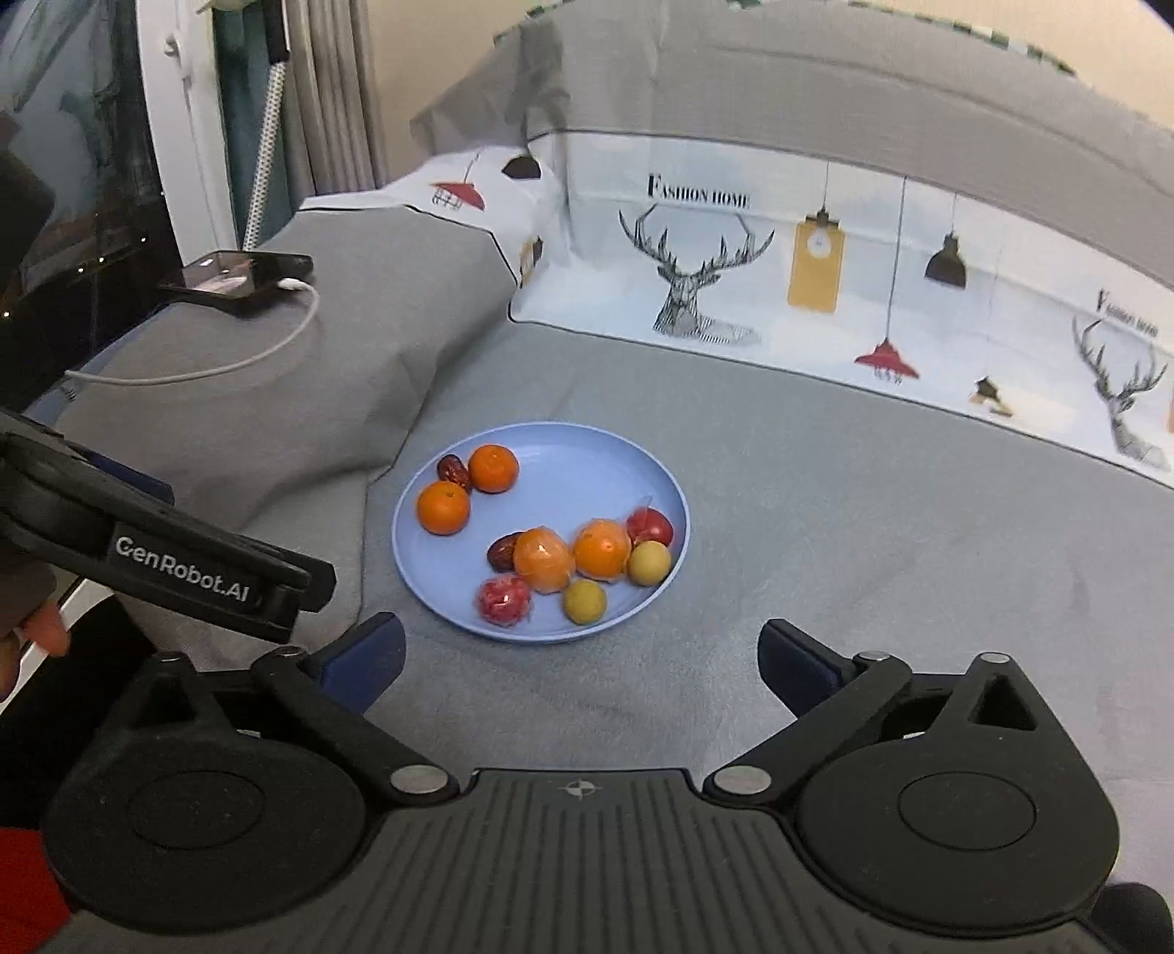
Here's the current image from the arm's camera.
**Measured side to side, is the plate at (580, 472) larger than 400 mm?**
no

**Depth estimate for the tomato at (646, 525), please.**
roughly 34.7 cm

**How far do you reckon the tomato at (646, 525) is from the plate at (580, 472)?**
roughly 8.4 cm

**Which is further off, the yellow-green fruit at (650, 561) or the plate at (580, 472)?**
the plate

